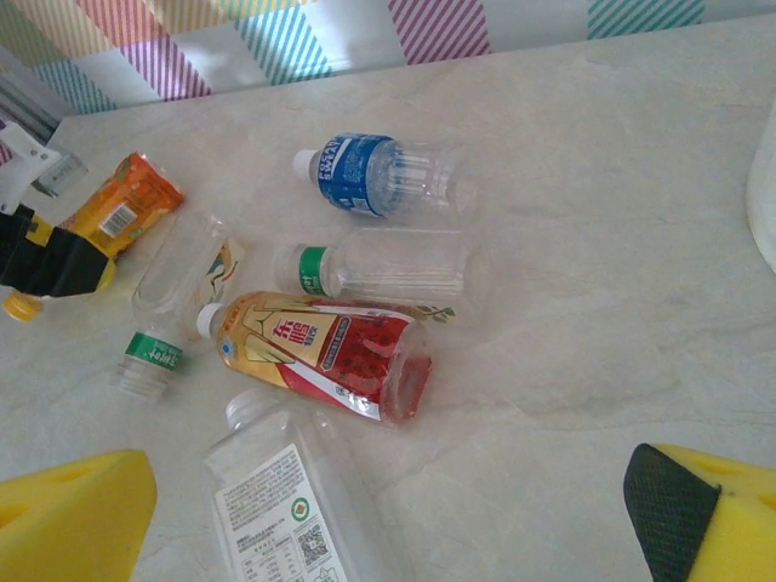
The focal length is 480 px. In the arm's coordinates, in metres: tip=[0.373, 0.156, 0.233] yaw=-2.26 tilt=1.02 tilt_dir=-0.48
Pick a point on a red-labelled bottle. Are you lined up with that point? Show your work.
Red-labelled bottle: at (321, 352)
Going straight down, the gripper lands at: (509, 534)
Offset right in the picture ~ -0.093 m
Offset up in the picture ~ 0.098 m
Picture right, in the arm's axes = (cos(yaw), sin(yaw)) = (cos(-2.26), sin(-2.26)) = (-0.636, -0.772)
Picture up, in the arm's axes = (-sin(yaw), cos(yaw)) = (0.772, -0.636)
Move = offset right * picture right + offset up * picture up = -0.093 * (-0.636, -0.772) + 0.098 * (0.772, -0.636) = (0.135, 0.009) m
Target = tip + move = (0.373, 0.156) + (0.135, 0.009) = (0.508, 0.165) m
Distance to move = sqrt(0.135**2 + 0.009**2) = 0.135 m
Lined up (within 0.02 m)? 0.135 >= 0.02, so no
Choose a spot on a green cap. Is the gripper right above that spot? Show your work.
Green cap: at (154, 352)
Going straight down, the gripper lands at: (509, 534)
Offset right in the picture ~ -0.252 m
Offset up in the picture ~ 0.130 m
Picture right, in the arm's axes = (cos(yaw), sin(yaw)) = (cos(-2.26), sin(-2.26)) = (-0.636, -0.772)
Picture up, in the arm's axes = (-sin(yaw), cos(yaw)) = (0.772, -0.636)
Move = offset right * picture right + offset up * picture up = -0.252 * (-0.636, -0.772) + 0.130 * (0.772, -0.636) = (0.261, 0.112) m
Target = tip + move = (0.373, 0.156) + (0.261, 0.112) = (0.634, 0.268) m
Distance to move = sqrt(0.261**2 + 0.112**2) = 0.284 m
Lined up (within 0.02 m)? 0.284 >= 0.02, so no
